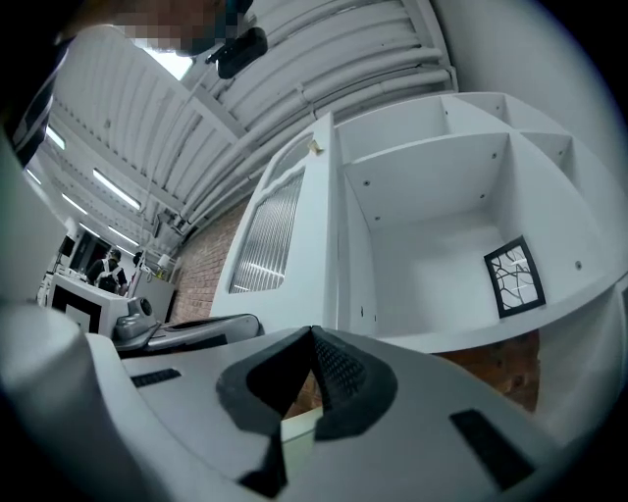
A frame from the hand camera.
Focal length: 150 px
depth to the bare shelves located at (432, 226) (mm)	350
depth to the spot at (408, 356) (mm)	59
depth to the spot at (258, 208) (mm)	369
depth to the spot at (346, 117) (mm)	814
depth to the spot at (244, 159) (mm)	1236
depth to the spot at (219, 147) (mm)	1298
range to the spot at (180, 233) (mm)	2099
